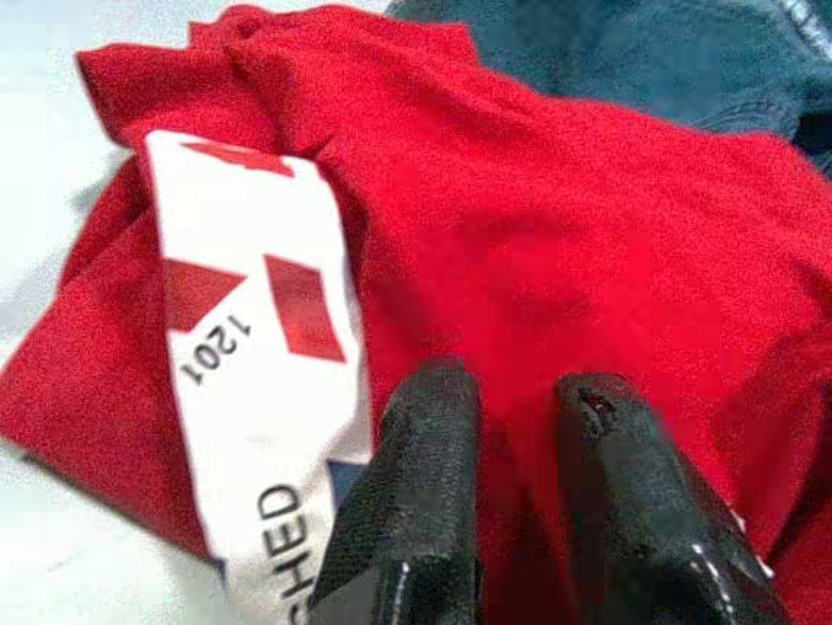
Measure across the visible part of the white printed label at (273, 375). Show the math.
Real span ≈ 3.5 cm
Endpoints: (173, 389), (363, 364)
Span in pixels = √((363 - 173)² + (389 - 364)²) = 192 px
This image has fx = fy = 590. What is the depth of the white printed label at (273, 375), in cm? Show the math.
Depth = focal length × real span / span in pixels = 590 × 3.5 / 192 = 10.8 cm
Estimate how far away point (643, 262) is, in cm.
13.1
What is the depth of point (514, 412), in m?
0.11
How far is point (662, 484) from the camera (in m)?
0.07
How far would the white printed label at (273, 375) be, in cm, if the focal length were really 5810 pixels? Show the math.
Depth = focal length × real span / span in pixels = 5810 × 3.5 / 192 = 105.9 cm
